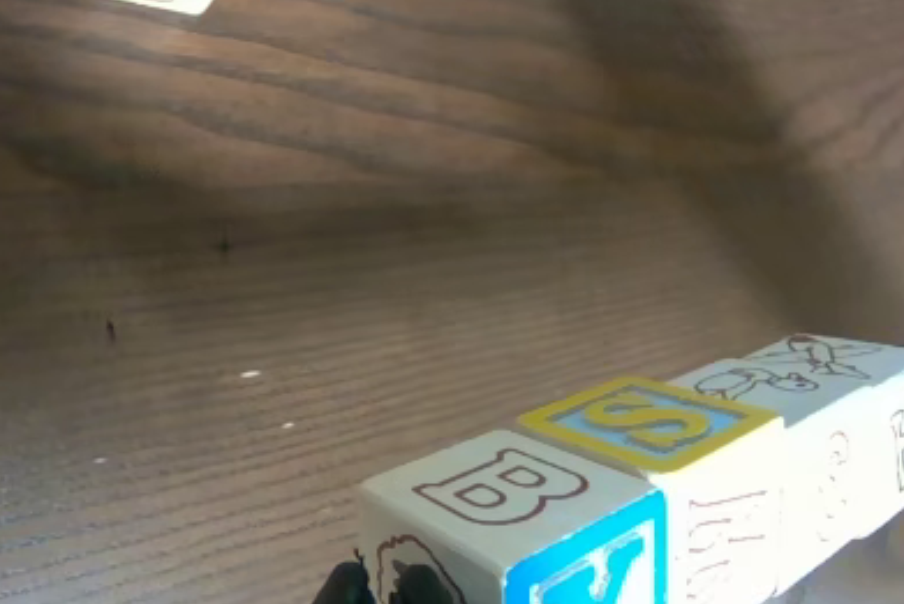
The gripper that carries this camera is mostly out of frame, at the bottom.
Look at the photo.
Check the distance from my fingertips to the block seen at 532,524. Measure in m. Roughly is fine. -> 0.02 m.
